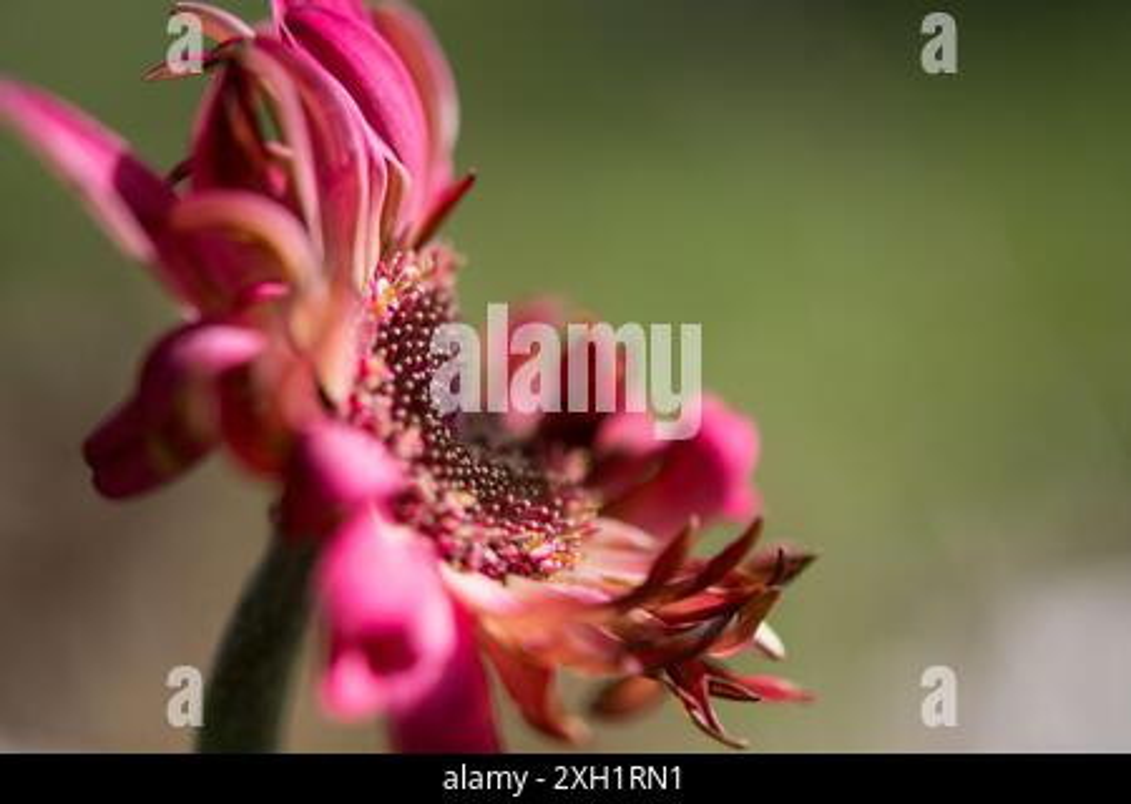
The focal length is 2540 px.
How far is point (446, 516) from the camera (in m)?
0.212
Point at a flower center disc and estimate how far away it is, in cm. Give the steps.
Position in the image: (461, 448)
Endpoints: (370, 295), (544, 576)
Size in the image = sqrt((544 - 370)**2 + (576 - 295)**2) = 331 px
True size ~ 2.9 cm
Distance = focal length * true size / size in the image = 2540 * 2.9 / 331 = 22.3 cm
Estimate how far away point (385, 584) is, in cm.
17.2
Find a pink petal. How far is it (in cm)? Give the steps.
Position in the image: (335, 159)
Endpoints: (270, 38), (370, 265)
Size in the image = sqrt((370 - 270)**2 + (265 - 38)**2) = 248 px
True size ~ 2.0 cm
Distance = focal length * true size / size in the image = 2540 * 2.0 / 248 = 20.5 cm
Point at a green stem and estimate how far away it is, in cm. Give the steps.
Position in the image: (260, 657)
Endpoints: (227, 752), (295, 543)
Size in the image = sqrt((295 - 227)**2 + (752 - 543)**2) = 220 px
True size ~ 1.7 cm
Distance = focal length * true size / size in the image = 2540 * 1.7 / 220 = 19.6 cm
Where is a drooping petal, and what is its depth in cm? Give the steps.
Position in the image: (400, 641)
Endpoints: (345, 526), (451, 752)
Size in the image = sqrt((451 - 345)**2 + (752 - 526)**2) = 250 px
True size ~ 1.7 cm
Distance = focal length * true size / size in the image = 2540 * 1.7 / 250 = 17.3 cm
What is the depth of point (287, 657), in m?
0.198
